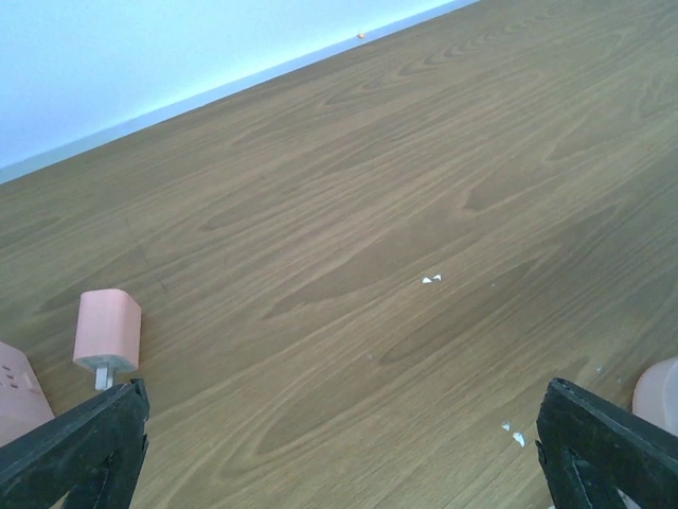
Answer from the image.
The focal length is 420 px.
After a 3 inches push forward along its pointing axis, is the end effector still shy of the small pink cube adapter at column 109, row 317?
yes
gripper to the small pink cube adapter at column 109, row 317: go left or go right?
Hmm, left.
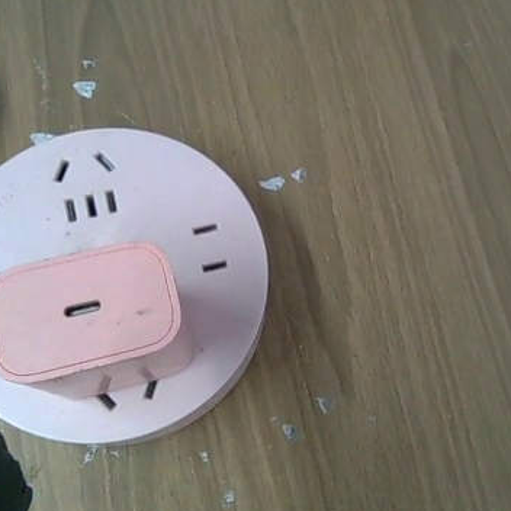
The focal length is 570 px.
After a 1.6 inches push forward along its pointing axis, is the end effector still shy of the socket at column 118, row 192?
yes
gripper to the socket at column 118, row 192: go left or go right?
Hmm, left.
